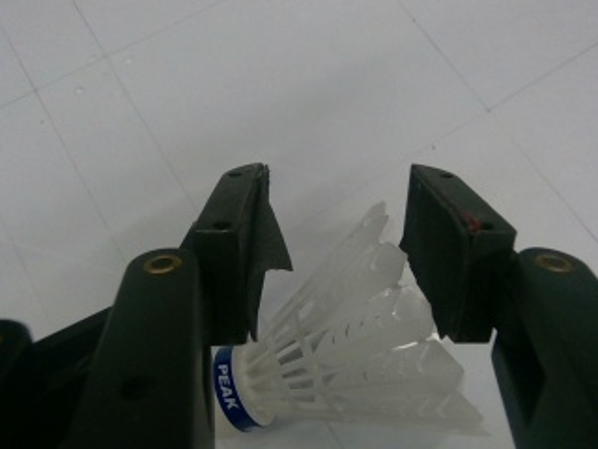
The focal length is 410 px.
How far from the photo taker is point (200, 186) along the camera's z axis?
0.15m

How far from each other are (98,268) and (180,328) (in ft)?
0.32

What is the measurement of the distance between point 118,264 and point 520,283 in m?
0.13

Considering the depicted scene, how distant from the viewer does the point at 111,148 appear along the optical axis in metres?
0.16

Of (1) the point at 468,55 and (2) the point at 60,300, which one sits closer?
(2) the point at 60,300

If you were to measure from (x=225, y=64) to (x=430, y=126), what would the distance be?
8.8 cm

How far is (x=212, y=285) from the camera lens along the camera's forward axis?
0.268 ft

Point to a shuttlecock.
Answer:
(359, 360)

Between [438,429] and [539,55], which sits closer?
[438,429]

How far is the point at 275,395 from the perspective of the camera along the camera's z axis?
10.9 cm

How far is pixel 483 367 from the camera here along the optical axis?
13.8 centimetres

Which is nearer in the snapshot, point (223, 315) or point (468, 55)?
point (223, 315)

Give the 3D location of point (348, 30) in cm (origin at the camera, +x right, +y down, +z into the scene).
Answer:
(2.2, -8.3, 17.4)

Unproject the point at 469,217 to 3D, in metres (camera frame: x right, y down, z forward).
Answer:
(0.035, -0.001, 0.081)

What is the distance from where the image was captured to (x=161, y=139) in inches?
6.29

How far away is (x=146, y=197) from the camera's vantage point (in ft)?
0.50

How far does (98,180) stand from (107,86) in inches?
1.58

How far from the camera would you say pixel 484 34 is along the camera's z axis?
0.573ft
